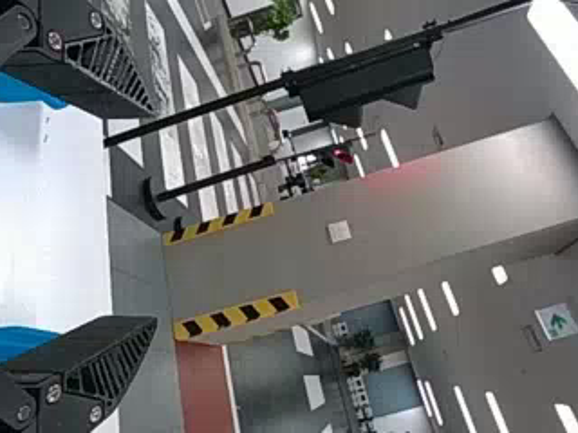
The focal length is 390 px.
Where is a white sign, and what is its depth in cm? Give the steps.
Position in the image: (559, 323)
Edges: (542, 329), (572, 316)
Apparent size = √((572 - 542)² + (329 - 316)²) = 33 px
Actual size ≈ 24.1 cm
Distance = focal length × actual size / apparent size = 390 × 24.1 / 33 = 284.8 cm
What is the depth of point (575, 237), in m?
2.567
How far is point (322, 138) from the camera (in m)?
10.363
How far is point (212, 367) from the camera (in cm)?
296.0
